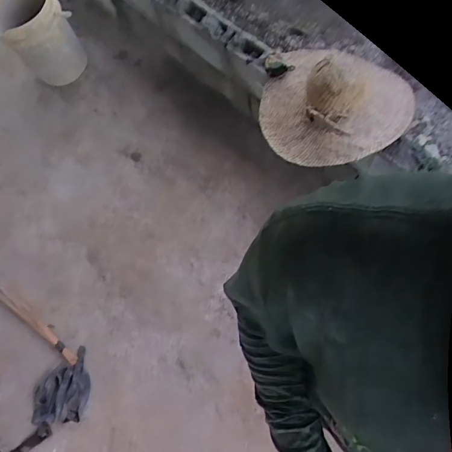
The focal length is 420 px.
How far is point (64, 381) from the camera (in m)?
1.64
